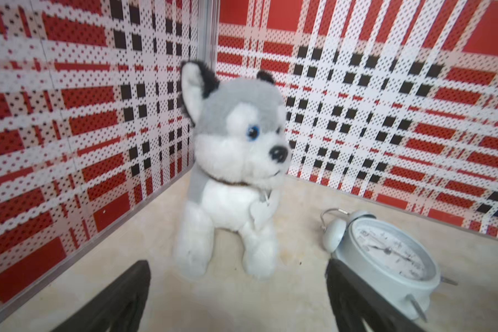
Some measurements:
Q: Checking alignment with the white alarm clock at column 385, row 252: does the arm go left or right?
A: Pretty sure it's right.
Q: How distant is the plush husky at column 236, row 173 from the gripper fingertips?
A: 0.100 meters, roughly.
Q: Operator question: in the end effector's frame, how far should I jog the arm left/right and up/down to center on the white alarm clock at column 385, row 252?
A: Move the gripper 0.203 meters right and 0.129 meters down.
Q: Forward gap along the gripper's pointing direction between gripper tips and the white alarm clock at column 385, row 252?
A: 0.114 meters forward.
